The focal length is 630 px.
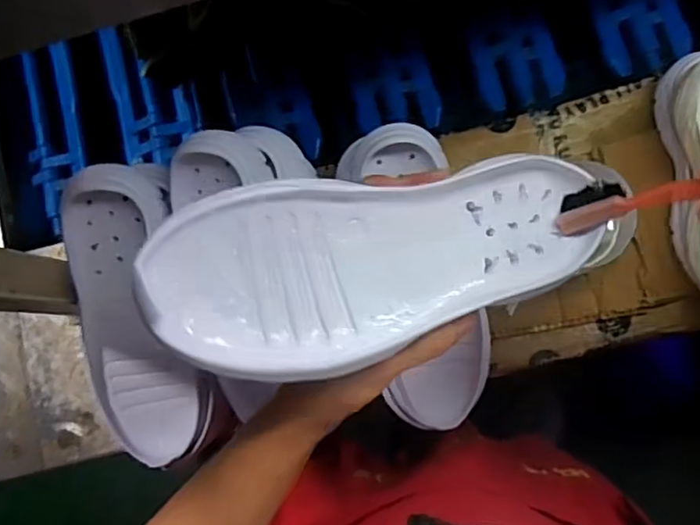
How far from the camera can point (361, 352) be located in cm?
32.3

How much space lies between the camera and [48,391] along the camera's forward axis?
68.8 centimetres

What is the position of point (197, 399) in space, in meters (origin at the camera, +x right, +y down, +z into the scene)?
(-0.141, 0.127, 0.587)

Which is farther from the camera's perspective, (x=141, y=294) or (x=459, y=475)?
(x=459, y=475)

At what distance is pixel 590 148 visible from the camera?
24.50 inches

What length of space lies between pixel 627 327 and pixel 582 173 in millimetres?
288

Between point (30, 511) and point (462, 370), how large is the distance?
1.480 metres

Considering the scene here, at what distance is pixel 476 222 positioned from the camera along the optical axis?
35.6 centimetres

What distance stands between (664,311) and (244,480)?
1.461ft

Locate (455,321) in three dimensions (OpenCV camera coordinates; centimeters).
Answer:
(5.8, 3.2, 34.2)

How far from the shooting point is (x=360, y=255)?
1.074 feet

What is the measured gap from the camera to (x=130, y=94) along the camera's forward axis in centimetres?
75.4

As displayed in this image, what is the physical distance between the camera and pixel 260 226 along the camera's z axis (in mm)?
310

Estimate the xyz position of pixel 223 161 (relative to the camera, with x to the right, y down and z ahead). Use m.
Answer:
(-0.103, -0.083, 0.519)

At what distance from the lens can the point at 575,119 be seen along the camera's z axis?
0.638 meters

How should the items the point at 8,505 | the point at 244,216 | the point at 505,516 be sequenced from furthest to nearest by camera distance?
the point at 8,505, the point at 505,516, the point at 244,216

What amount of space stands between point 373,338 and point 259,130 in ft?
0.953

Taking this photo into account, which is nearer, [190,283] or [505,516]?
[190,283]

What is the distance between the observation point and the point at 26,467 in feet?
2.237

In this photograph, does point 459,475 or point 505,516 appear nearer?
point 505,516

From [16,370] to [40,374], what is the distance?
0.034 meters

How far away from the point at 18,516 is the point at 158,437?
127.4cm

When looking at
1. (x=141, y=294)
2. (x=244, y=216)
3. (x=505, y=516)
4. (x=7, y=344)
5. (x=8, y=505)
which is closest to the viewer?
(x=141, y=294)
